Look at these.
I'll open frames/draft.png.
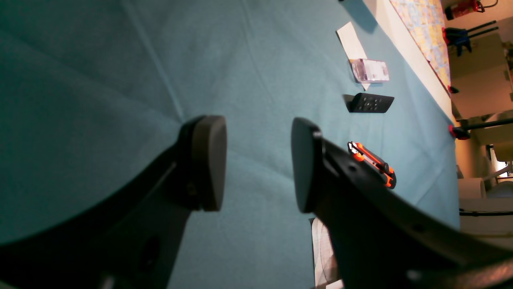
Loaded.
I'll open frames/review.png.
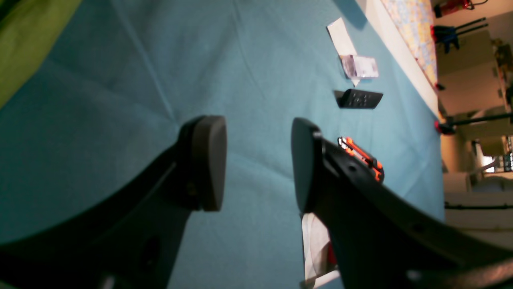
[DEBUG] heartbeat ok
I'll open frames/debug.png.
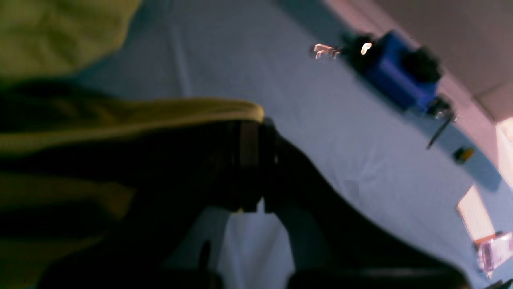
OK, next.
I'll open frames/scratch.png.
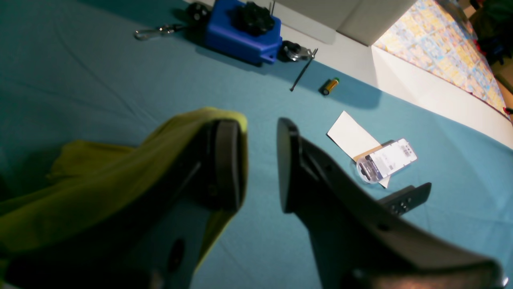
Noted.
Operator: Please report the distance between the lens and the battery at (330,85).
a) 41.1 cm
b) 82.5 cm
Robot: a) 41.1 cm
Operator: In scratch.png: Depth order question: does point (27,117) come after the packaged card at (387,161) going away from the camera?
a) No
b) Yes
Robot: a) No
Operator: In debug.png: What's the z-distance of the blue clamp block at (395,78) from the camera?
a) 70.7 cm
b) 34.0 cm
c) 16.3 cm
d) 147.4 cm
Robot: b) 34.0 cm
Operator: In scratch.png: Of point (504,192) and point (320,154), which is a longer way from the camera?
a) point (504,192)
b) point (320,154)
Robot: a) point (504,192)
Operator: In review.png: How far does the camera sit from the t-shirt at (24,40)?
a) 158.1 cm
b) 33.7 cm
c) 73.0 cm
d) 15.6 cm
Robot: d) 15.6 cm
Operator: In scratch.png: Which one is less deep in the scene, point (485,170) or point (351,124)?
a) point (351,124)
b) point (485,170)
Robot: a) point (351,124)
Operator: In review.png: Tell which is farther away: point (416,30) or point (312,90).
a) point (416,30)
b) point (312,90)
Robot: a) point (416,30)
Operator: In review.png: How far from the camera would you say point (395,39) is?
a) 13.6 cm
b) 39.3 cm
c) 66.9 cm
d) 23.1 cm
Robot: c) 66.9 cm
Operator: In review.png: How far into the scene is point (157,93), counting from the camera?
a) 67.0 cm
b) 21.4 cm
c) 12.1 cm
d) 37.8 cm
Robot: b) 21.4 cm
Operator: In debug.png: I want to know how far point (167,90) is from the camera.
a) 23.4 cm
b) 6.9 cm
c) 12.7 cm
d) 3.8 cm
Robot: a) 23.4 cm
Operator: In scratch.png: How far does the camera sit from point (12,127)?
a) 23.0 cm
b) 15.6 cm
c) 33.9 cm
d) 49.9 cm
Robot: a) 23.0 cm
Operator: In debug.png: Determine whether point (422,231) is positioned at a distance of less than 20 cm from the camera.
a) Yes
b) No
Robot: b) No
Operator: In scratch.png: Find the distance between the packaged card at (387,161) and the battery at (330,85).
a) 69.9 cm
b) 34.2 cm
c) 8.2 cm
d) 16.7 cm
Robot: d) 16.7 cm
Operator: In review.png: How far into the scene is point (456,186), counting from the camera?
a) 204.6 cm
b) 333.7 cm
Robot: a) 204.6 cm
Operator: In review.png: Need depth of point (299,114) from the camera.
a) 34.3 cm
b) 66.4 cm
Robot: a) 34.3 cm
